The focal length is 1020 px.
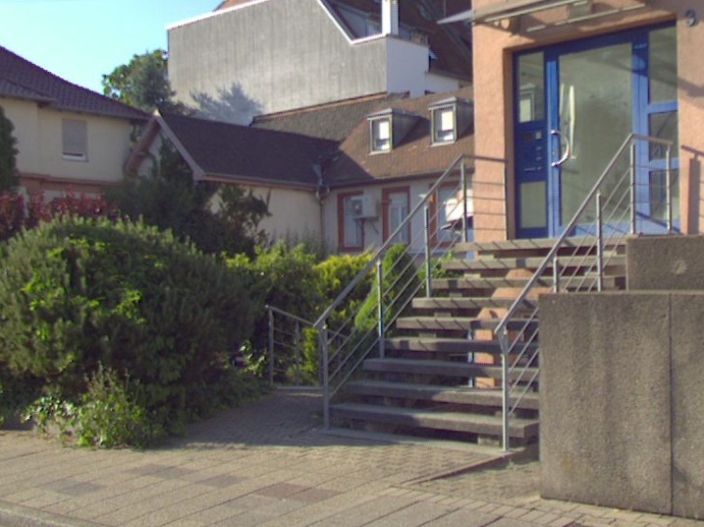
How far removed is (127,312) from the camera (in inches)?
367

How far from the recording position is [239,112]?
49.3m

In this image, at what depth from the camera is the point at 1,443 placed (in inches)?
378

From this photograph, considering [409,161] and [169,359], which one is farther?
[409,161]

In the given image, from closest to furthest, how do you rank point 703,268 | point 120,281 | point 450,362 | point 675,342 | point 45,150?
point 675,342 < point 703,268 < point 450,362 < point 120,281 < point 45,150

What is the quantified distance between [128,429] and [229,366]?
1.39m

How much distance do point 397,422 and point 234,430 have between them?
1.51 metres

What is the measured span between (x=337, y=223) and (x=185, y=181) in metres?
6.13

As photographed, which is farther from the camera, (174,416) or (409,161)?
(409,161)

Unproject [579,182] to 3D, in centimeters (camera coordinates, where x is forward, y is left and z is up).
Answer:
(1269, -284, 98)

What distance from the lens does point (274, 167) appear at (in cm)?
3673

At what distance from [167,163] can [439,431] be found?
2711 centimetres

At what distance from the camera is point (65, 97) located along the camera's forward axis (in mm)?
35070

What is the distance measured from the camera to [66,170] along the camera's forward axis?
34.5 m

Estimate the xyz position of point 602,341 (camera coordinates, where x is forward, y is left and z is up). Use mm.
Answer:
(6000, -1482, -450)

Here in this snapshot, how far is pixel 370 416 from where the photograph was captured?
884 cm

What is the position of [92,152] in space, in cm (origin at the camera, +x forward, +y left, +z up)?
(3522, 895, 373)

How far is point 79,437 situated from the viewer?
915 centimetres

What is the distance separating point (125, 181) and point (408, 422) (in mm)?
29235

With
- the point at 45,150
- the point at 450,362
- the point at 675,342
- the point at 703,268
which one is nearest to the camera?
the point at 675,342

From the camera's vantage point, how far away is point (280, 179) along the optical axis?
118 feet

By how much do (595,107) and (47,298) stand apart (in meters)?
7.40

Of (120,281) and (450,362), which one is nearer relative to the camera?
(450,362)
